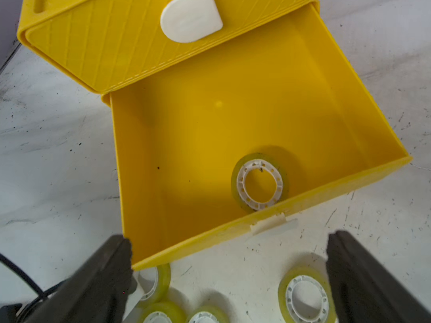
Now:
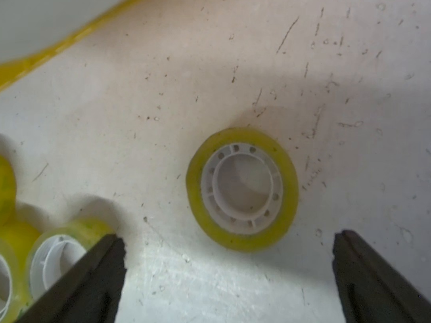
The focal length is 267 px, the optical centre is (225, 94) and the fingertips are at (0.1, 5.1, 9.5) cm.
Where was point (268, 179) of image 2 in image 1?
[319, 300]
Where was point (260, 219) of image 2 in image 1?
[315, 322]
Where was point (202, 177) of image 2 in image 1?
[286, 292]
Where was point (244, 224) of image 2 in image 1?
out of view
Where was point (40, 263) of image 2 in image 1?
out of view
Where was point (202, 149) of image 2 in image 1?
[286, 276]
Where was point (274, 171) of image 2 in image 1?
[324, 295]
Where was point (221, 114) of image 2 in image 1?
[293, 254]
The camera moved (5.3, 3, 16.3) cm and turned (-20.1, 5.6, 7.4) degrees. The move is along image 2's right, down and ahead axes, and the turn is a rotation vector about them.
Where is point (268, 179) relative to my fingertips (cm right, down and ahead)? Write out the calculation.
Match in image 1: (319, 300)
Lens distortion: small
With the camera's turn undone = (319, 300) rotated by (20.1, -5.6, -7.4) degrees = (293, 166)
Disparity in x = 293 − 268 = 25 px
Pixels from centre = 293 − 225 = 68 px
Depth = (focal length × move right − pixels from centre × move ahead) ÷ disparity = (267 × 5.3 − 68 × 16.3) ÷ 25 = (1415.1 − 1108.4) ÷ 25 = 306.7 ÷ 25 = 12.3 cm
Right of the camera ≈ 2.0 cm
Down from the camera ≈ 3.7 cm
From the fingertips = (right, down, depth) − fingertips = (2.0, 3.7, 12.3) − (0.1, 5.1, 9.5) = (1.9, -1.4, 2.8) cm
Between the fingers? no
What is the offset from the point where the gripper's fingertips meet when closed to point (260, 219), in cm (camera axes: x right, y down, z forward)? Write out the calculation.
Match in image 1: (315, 322)
Lens distortion: small, but non-square pixels can throw off triangulation
Depth by eye ≈ 11.8 cm
Right of the camera ≈ 1.5 cm
Down from the camera ≈ 5.1 cm
From the fingertips = (right, down, depth) − fingertips = (1.5, 5.1, 11.8) − (0.1, 5.1, 9.5) = (1.4, 0.0, 2.3) cm
Between the fingers? no
